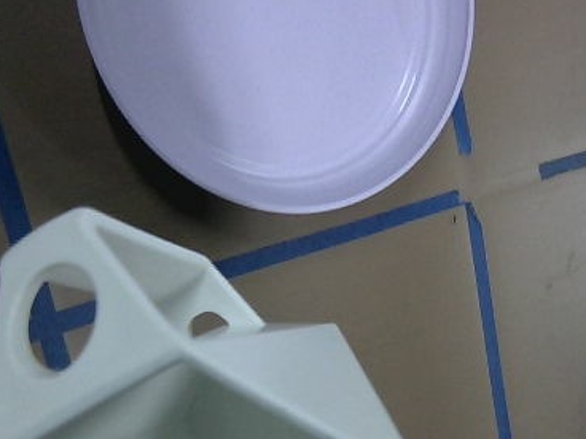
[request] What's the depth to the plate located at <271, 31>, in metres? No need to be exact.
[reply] About 0.36 metres from the camera.
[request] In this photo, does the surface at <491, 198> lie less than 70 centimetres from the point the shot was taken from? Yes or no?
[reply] Yes.
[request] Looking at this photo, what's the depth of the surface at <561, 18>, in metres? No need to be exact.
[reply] Estimated at 0.45 metres.
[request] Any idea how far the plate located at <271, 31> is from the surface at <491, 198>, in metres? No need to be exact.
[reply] I'd say 0.17 metres.
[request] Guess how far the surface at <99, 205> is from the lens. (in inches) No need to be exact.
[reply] Looks like 13 inches.
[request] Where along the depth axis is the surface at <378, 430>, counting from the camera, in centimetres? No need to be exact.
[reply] Depth: 18 centimetres.
